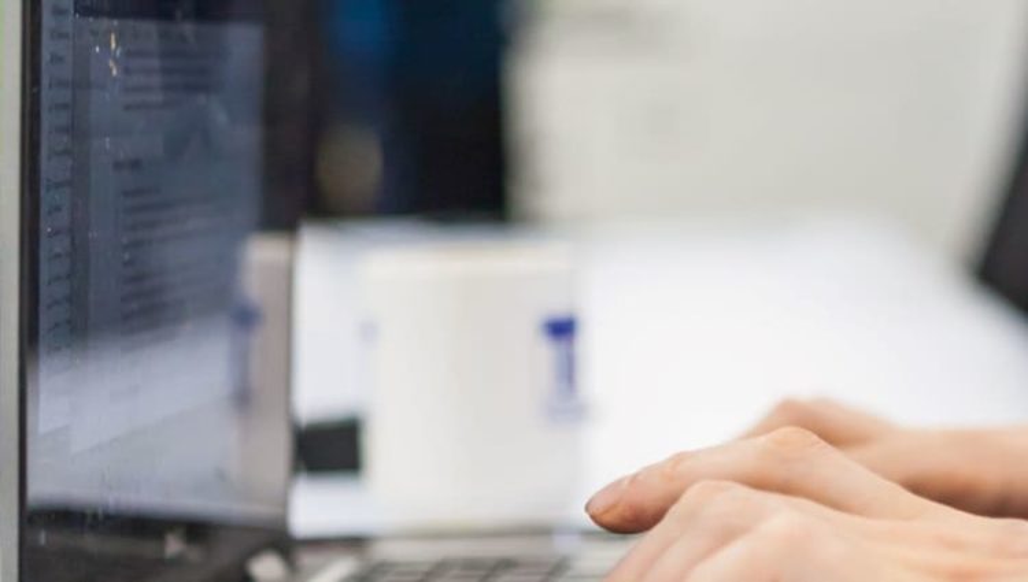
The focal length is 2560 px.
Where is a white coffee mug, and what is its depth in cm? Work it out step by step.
Pixel: (473, 384)
Edges: (468, 241), (476, 526)
Apparent span = sqrt((476 - 468)^2 + (526 - 241)^2) = 285 px
Real span: about 9.8 cm
Distance = focal length * real span / apparent span = 2560 * 9.8 / 285 = 88.0 cm
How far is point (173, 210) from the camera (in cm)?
76.8
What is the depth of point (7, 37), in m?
0.631
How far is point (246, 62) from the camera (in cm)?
82.9
